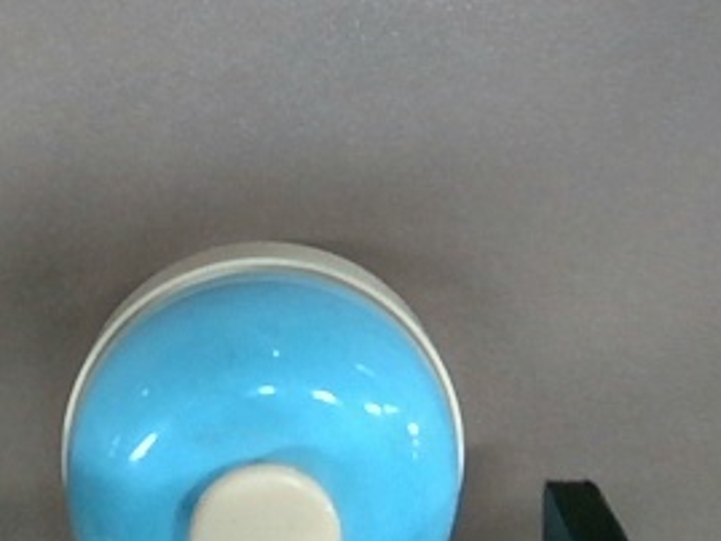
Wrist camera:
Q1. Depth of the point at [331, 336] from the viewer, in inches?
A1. about 5.8 inches

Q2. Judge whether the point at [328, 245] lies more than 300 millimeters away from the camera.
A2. no

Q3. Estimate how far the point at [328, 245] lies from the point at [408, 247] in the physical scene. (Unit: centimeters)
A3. about 1.3 centimeters

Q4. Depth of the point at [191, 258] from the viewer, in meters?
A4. about 0.169 meters

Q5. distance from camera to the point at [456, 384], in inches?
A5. about 7.1 inches

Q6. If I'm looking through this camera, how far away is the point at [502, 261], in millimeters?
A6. about 177 millimeters

